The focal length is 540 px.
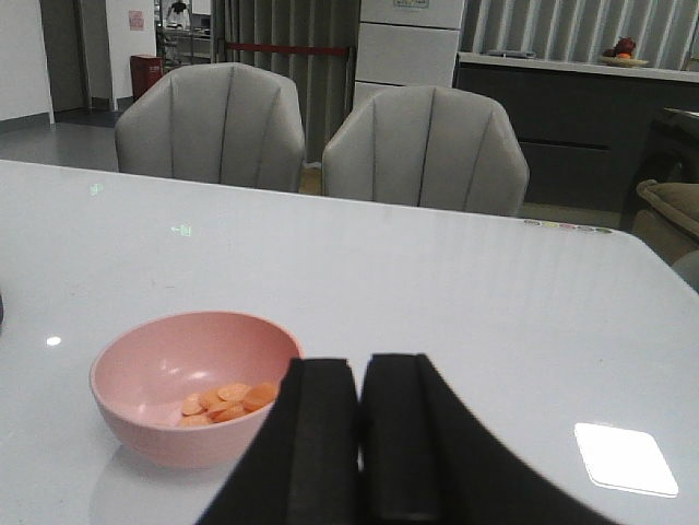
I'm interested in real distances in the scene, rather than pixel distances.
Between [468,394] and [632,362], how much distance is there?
181mm

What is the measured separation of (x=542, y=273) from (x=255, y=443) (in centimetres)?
65.2

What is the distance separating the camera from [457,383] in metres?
0.454

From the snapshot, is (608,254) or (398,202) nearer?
(608,254)

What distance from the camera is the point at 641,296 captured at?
2.112ft

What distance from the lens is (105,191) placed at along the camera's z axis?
2.805 feet

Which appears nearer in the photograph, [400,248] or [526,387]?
[526,387]

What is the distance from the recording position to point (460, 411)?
0.093m

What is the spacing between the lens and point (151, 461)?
316 millimetres

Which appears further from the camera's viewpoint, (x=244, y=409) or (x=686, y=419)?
(x=686, y=419)

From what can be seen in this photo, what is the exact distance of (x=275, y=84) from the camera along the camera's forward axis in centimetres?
139.2

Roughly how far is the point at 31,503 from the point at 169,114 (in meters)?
1.233

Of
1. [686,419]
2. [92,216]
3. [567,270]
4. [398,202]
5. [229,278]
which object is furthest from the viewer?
[398,202]

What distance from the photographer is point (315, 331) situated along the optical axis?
0.511 m

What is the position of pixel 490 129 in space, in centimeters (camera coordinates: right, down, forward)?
(33.7, -28.0, 126.1)

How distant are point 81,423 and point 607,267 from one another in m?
0.639

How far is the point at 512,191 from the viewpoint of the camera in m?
1.203

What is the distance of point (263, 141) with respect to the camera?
1378 mm

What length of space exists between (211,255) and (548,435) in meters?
0.429

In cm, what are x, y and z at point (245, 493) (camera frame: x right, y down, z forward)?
(-1.4, 3.3, 7.4)

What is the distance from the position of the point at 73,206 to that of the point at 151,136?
2.123 ft

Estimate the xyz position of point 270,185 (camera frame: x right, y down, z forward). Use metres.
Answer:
(-0.194, -0.163, 1.364)

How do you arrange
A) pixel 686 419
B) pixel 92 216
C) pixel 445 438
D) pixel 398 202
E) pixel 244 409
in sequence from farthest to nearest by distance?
pixel 398 202 → pixel 92 216 → pixel 686 419 → pixel 244 409 → pixel 445 438
